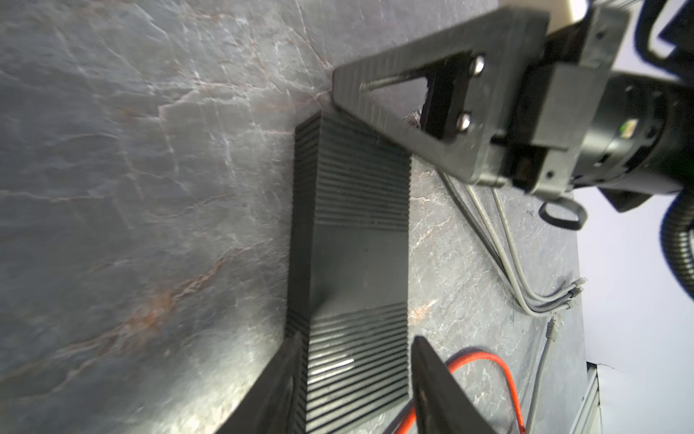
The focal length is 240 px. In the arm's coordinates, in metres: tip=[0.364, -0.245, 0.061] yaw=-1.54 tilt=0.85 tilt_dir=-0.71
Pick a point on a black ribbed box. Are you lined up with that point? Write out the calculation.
Black ribbed box: at (350, 214)
Where the gripper would land if lowered vertically: (324, 340)
Error right in the picture ≈ 0.014 m
Error up in the picture ≈ 0.054 m
Picture right, in the arm's axes = (cos(yaw), sin(yaw)) = (cos(-1.54), sin(-1.54)) = (0.031, -1.000)
Picture up, in the arm's axes = (-sin(yaw), cos(yaw)) = (1.000, 0.031)
Move = error right · picture right + error up · picture up = 0.014 · (0.031, -1.000) + 0.054 · (1.000, 0.031) = (0.054, -0.012) m
New position = tip + move = (0.364, -0.245) + (0.054, -0.012) = (0.418, -0.257) m
Distance to move = √(0.054² + (-0.012)²) = 0.055 m
Lined up (within 0.02 m)? 0.055 ≥ 0.02, so no
